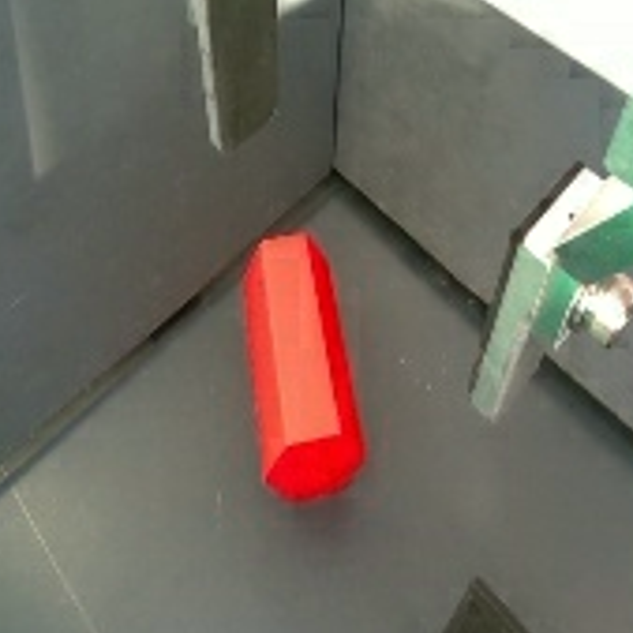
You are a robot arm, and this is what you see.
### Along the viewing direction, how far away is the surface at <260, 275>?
Approx. 32.2 cm.

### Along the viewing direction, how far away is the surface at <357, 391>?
Approx. 33.5 cm.

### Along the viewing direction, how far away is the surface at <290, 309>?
Approx. 30.7 cm.

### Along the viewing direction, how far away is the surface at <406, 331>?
Approx. 35.5 cm.

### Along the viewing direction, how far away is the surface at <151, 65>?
Approx. 34.4 cm.

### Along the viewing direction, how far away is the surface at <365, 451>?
Approx. 31.7 cm.

